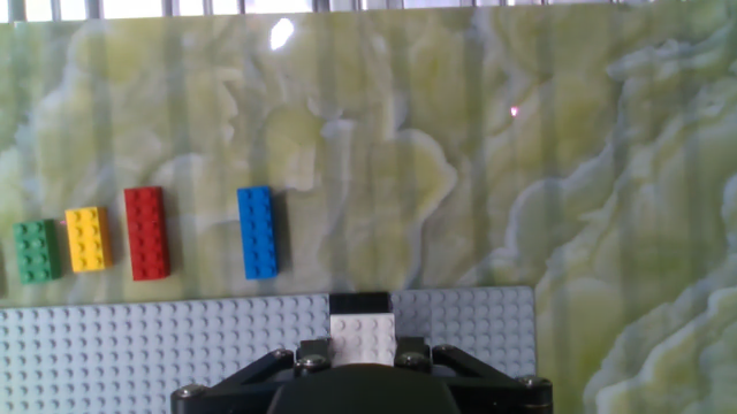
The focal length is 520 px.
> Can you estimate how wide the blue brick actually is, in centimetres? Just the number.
1.6
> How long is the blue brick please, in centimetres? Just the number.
4.8
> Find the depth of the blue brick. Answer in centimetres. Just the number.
27.2
